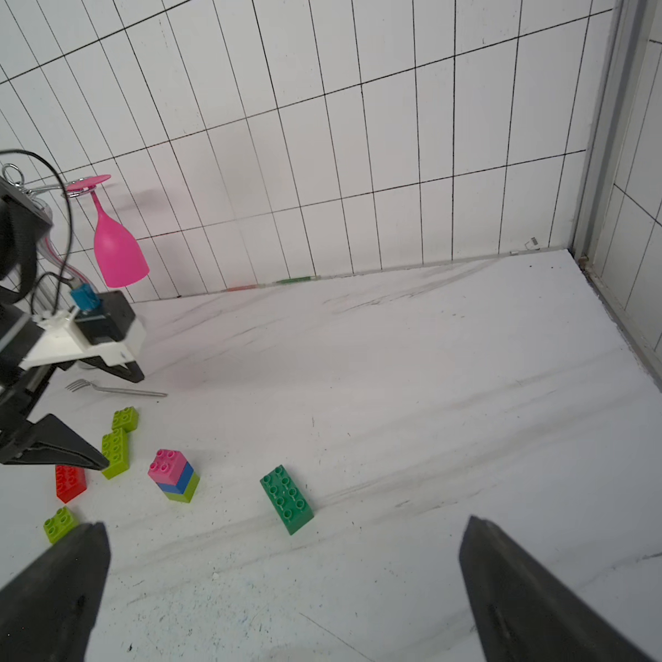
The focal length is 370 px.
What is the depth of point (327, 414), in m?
0.500
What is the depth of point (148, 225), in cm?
78.8
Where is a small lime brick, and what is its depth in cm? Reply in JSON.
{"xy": [114, 442], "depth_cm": 54.2}
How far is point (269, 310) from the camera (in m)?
0.720
